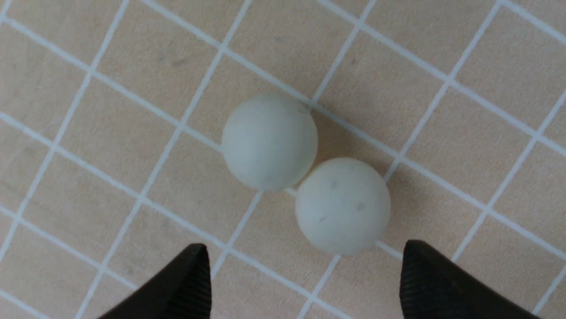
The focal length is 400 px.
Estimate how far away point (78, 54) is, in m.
0.185
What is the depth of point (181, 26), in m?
0.181
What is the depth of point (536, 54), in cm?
17.8
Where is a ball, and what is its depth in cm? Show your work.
Location: (270, 136)
Edges: (248, 185), (291, 98)
Size in the image = sqrt((291 - 248)^2 + (185 - 98)^2) = 97 px
True size: about 3.9 cm
Depth = focal length * true size / size in the image = 400 * 3.9 / 97 = 16.1 cm
